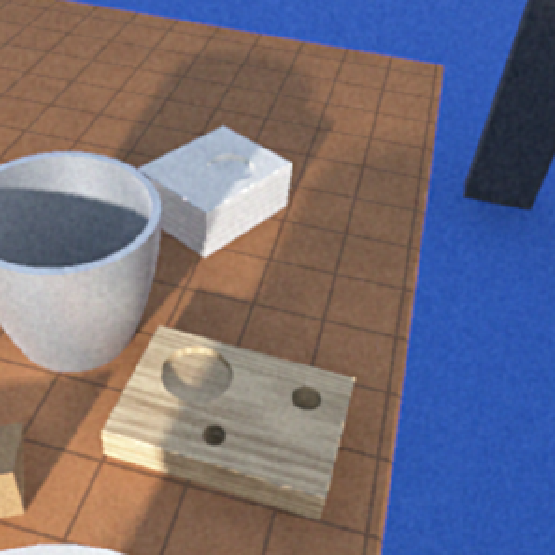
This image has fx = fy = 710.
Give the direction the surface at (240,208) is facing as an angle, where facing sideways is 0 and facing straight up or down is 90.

Roughly 0 deg

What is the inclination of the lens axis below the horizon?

Roughly 42 deg

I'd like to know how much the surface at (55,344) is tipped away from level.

Roughly 76 deg

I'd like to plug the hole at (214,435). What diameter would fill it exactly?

Roughly 0.01m

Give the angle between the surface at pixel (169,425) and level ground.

Roughly 0 deg

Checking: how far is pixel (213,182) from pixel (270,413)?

Roughly 0.14m

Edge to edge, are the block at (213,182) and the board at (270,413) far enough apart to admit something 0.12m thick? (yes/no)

No

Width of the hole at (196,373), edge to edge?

Roughly 0.03m

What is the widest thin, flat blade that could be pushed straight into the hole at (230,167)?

Roughly 0.03m

